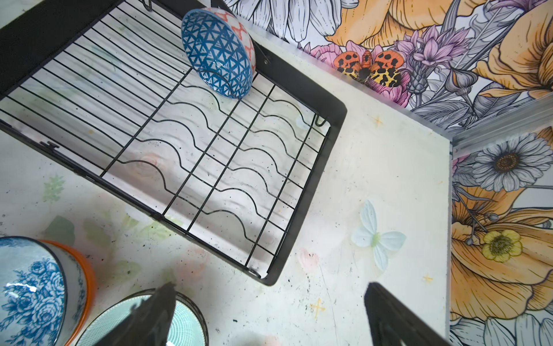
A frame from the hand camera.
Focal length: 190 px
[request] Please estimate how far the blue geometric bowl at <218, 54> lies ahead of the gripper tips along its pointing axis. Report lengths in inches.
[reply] The blue geometric bowl at <218, 54>: 10.7in.
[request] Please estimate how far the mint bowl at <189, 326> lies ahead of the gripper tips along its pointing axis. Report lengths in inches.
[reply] The mint bowl at <189, 326>: 2.0in.
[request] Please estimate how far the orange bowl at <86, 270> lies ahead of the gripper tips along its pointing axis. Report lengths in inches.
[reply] The orange bowl at <86, 270>: 3.2in.
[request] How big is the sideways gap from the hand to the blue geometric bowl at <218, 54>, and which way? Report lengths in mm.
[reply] Close to 73mm to the left.
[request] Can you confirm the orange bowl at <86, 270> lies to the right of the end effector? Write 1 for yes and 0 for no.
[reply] 0
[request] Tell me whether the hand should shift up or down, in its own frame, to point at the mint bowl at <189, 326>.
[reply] In the gripper's frame, pointing straight at the mint bowl at <189, 326> requires the gripper to move down.
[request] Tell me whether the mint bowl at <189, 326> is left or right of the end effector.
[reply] Left, as far as I can tell.
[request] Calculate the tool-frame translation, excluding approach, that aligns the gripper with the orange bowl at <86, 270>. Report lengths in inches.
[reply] The gripper should go 7.4in to the left and 3.0in down.
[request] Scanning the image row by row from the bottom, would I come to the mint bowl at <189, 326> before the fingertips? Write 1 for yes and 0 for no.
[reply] 1.
